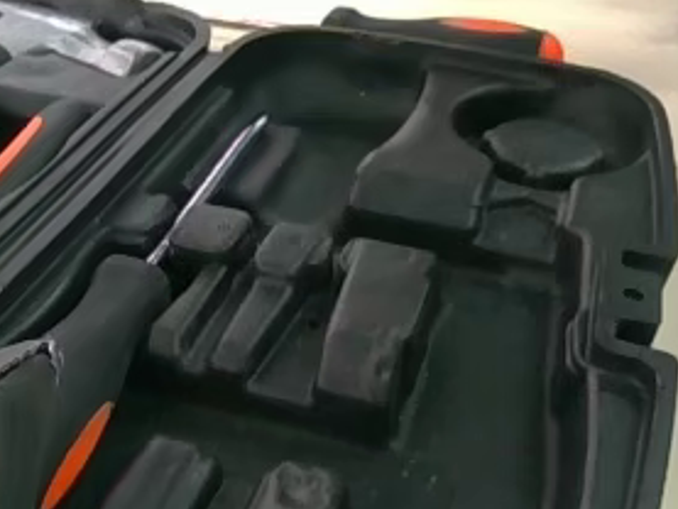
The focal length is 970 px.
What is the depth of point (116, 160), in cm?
24.9
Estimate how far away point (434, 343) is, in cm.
23.0
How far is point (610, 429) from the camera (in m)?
0.188
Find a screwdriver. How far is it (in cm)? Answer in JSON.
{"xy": [91, 346], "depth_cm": 20.0}
